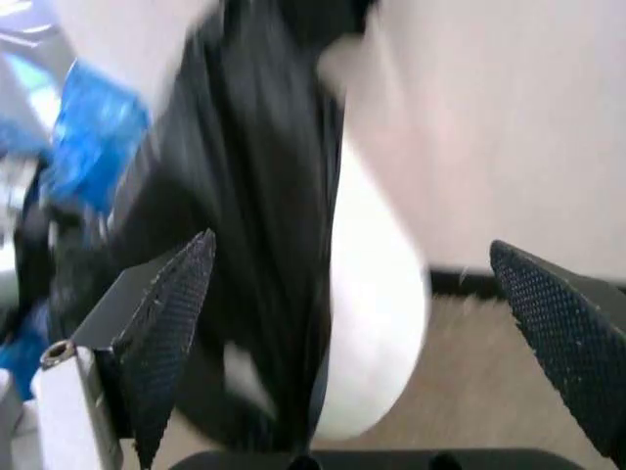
Can you tell how far the point at (516, 222) is from the camera? Answer in mm. 499mm
Can you tell how far the point at (485, 305) is from the camera? Answer in mm. 565mm
Can you tell how far the point at (416, 201) is from the camera? Answer in mm. 554mm
Can you tell how far the point at (595, 144) is from the camera? Answer in mm. 404mm
Can you tell how far the point at (452, 68) is from the camera? Answer in mm. 427mm
